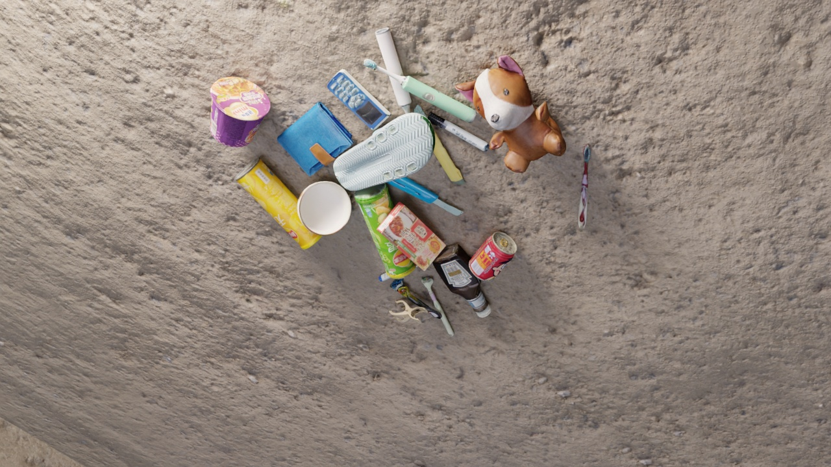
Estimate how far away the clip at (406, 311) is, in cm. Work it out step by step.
Edges: (395, 303), (427, 311)
Physical size across the view ≈ 7.8 cm
Size in pixels = sqrt((427 - 395)^2 + (311 - 303)^2) = 33 px
Focal length ≈ 600 px
Distance from the camera = focal length * physical size / size in pixels = 600 * 7.8 / 33 = 141.8 cm
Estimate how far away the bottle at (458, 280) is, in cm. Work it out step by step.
Edges: (442, 250), (490, 312)
Physical size across the view ≈ 17.7 cm
Size in pixels = sqrt((490 - 442)^2 + (312 - 250)^2) = 78 px
Distance from the camera = focal length * physical size / size in pixels = 600 * 17.7 / 78 = 136.2 cm
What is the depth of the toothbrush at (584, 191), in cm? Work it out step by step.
Edges: (586, 145), (582, 228)
Physical size across the view ≈ 16.0 cm
Size in pixels = sqrt((586 - 582)^2 + (228 - 145)^2) = 83 px
Distance from the camera = focal length * physical size / size in pixels = 600 * 16.0 / 83 = 115.7 cm
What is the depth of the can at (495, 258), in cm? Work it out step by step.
Edges: (510, 236), (474, 276)
Physical size across the view ≈ 11.2 cm
Size in pixels = sqrt((510 - 474)^2 + (276 - 236)^2) = 54 px
Distance from the camera = focal length * physical size / size in pixels = 600 * 11.2 / 54 = 124.4 cm
